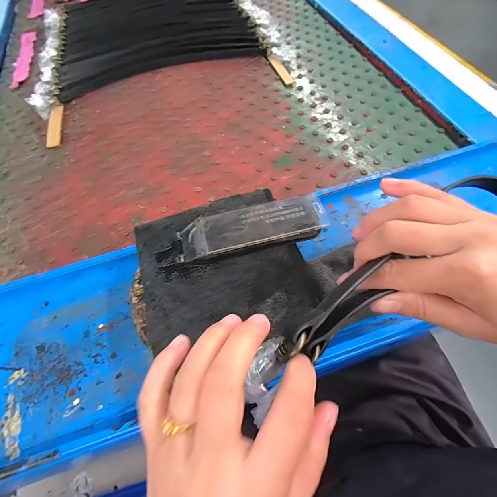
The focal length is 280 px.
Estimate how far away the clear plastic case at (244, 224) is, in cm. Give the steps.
Edge pixels: (178, 240), (325, 211)
Physical span ~ 14.7 cm
Apparent span = sqrt((325 - 178)**2 + (240 - 211)**2) = 150 px
Depth = focal length * physical span / apparent span = 280 * 14.7 / 150 = 27.4 cm
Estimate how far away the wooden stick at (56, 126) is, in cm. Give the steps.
Edge pixels: (56, 105), (52, 148)
Physical span ~ 8.2 cm
Apparent span = sqrt((56 - 52)**2 + (148 - 105)**2) = 43 px
Depth = focal length * physical span / apparent span = 280 * 8.2 / 43 = 53.4 cm
